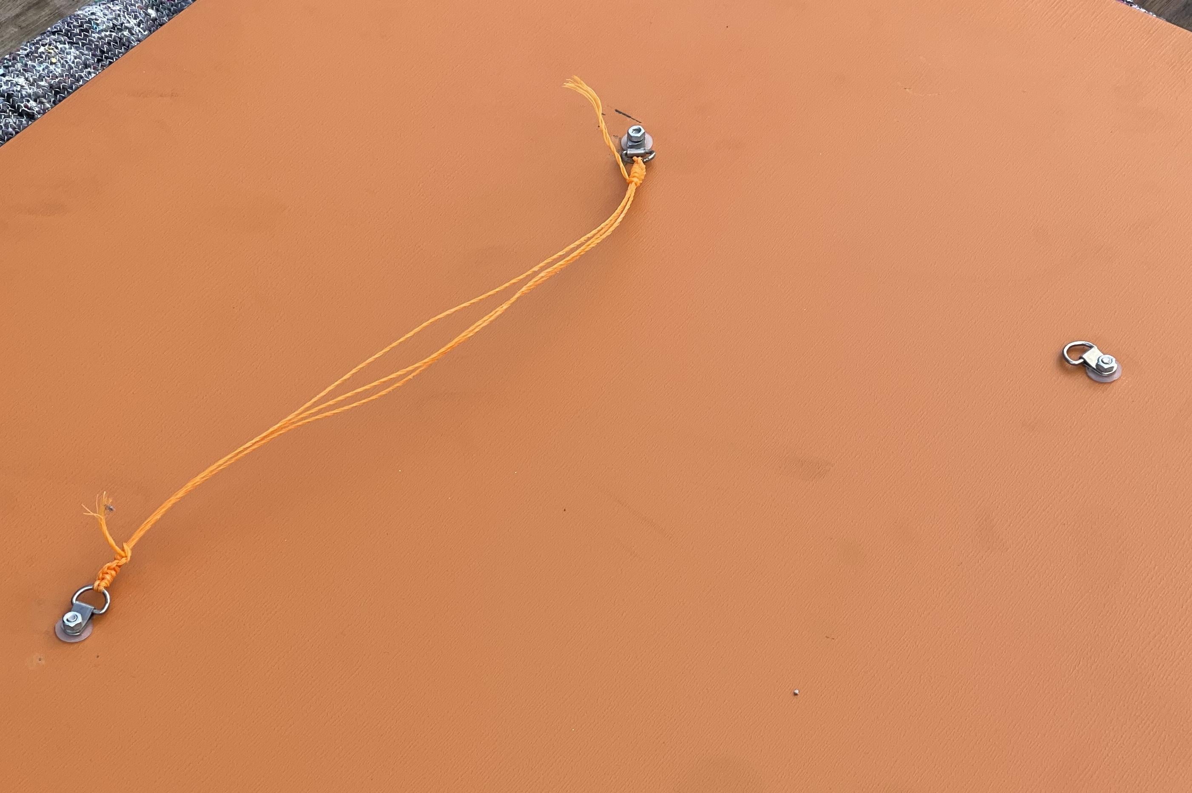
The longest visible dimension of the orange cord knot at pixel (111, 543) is 4.7 cm.
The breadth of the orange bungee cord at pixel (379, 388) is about 2.1 cm.
